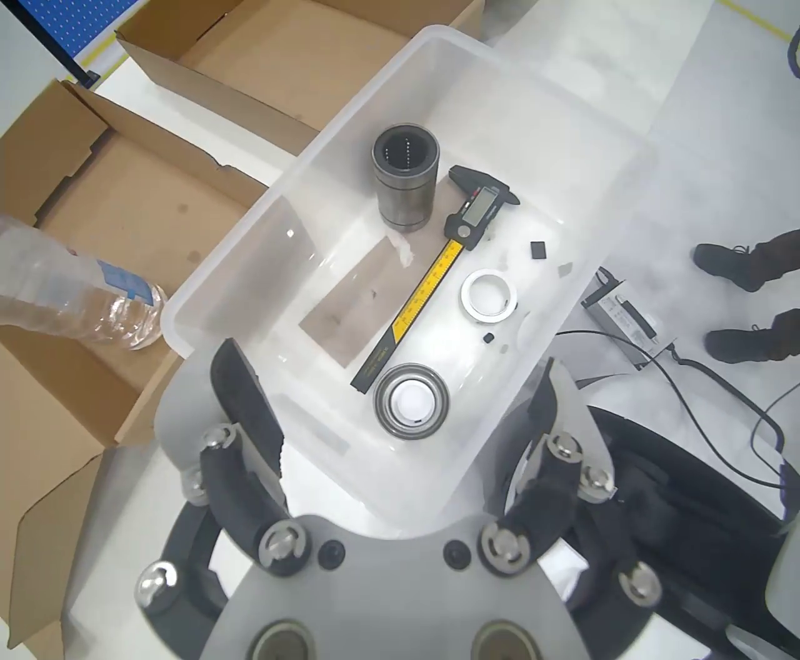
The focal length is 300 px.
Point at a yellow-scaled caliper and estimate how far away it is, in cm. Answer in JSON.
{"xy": [437, 275], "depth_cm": 26.8}
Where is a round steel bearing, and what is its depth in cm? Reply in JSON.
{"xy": [410, 400], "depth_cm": 25.1}
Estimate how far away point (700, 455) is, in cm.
56.4
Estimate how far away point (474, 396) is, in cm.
25.5
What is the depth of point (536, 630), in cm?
4.8
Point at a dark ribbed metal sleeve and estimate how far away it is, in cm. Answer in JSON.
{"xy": [405, 178], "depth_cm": 21.4}
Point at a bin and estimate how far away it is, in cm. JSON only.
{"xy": [537, 88], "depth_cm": 20.2}
